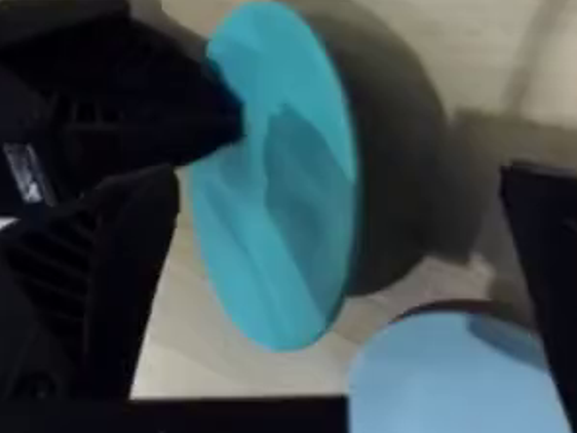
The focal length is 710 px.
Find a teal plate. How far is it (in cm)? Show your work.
Location: (275, 184)
Edges: (274, 2), (274, 350)
Size in the image = 350 - 2 = 348 px
Physical size ≈ 11.3 cm
Distance = focal length × physical size / size in the image = 710 × 11.3 / 348 = 23.1 cm
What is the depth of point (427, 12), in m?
0.215
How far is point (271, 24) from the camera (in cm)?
22.3
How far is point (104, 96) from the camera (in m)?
0.236
